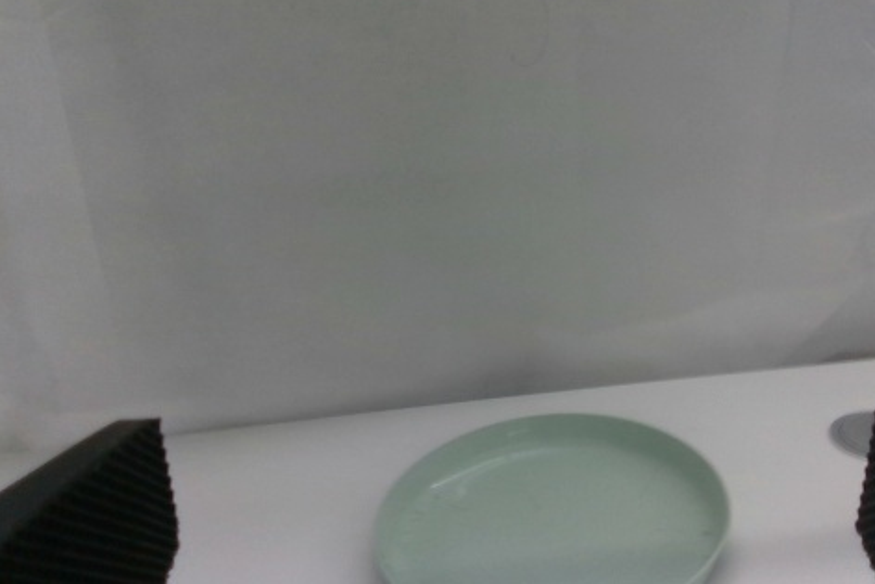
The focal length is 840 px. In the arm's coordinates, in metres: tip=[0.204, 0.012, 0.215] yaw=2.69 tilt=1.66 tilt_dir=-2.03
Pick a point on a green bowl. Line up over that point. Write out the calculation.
Green bowl: at (557, 508)
Going straight down, the gripper lands: below the picture
Gap right in the picture ≈ 0.010 m
Gap up in the picture ≈ 0.307 m
Picture right, in the arm's axes = (cos(yaw), sin(yaw)) = (cos(2.69), sin(2.69)) = (-0.900, 0.436)
Picture up, in the arm's axes = (-sin(yaw), cos(yaw)) = (-0.436, -0.900)
Move = gap right × picture right + gap up × picture up = 0.010 × (-0.900, 0.436) + 0.307 × (-0.436, -0.900) = (-0.143, -0.272) m
Target = tip + move = (0.204, 0.012) + (-0.143, -0.272) = (0.061, -0.260) m
Distance to move = √((-0.143)² + (-0.272)²) = 0.307 m
Lined up before the move (within 0.02 m)? 0.307 ≥ 0.02, so no
